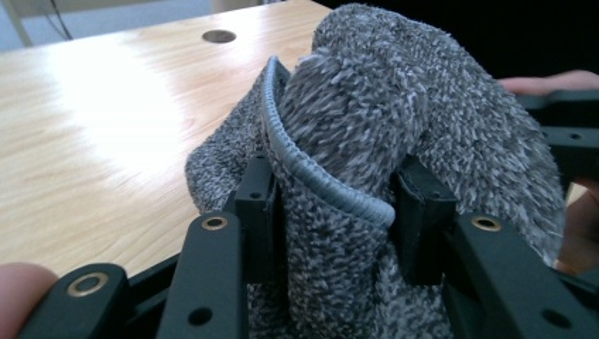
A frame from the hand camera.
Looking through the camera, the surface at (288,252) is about 87 mm away.
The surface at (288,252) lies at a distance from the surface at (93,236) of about 181 mm.
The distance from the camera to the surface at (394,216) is 86 mm.
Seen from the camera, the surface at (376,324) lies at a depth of 86 mm.
